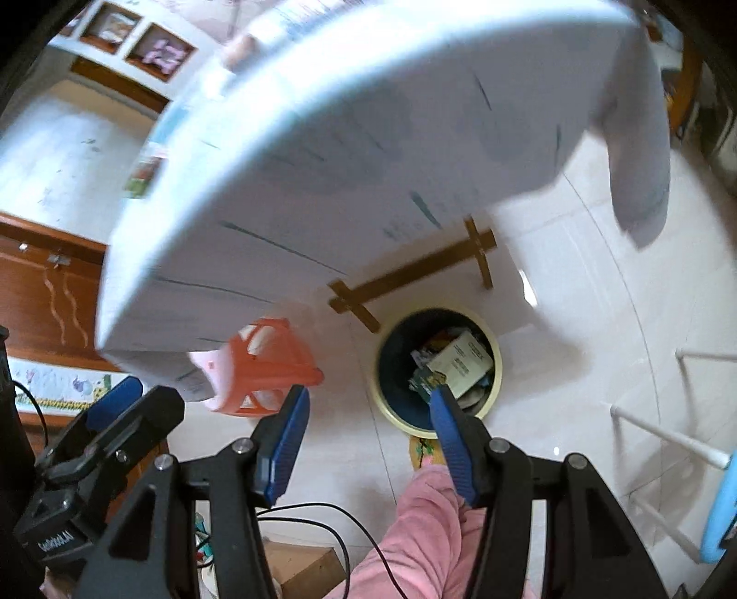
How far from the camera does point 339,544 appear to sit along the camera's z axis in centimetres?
74.1

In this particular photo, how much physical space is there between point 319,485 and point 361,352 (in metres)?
0.475

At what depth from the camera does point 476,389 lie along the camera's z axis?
0.564m

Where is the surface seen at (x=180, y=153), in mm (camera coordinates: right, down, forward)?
(-177, -153, 185)

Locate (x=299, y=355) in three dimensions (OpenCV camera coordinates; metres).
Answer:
(-0.217, 0.116, 0.840)

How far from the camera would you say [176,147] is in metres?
0.202

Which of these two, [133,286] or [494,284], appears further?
[494,284]

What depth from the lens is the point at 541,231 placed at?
60.9cm

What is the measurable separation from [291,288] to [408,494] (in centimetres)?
55.5

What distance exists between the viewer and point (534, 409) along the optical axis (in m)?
0.563

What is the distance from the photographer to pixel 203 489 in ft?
0.200

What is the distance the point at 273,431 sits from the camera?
0.279 ft

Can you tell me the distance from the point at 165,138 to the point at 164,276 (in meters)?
0.295

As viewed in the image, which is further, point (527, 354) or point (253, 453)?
point (527, 354)

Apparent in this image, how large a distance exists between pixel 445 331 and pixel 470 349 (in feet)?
0.296

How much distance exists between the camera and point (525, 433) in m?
0.562

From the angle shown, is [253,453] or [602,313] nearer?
[253,453]
